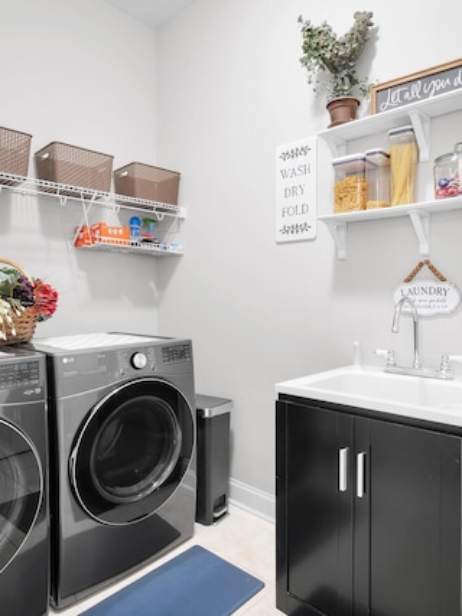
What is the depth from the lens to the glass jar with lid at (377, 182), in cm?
184.4
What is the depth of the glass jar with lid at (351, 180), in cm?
186.5
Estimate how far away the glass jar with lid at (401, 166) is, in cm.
177.1
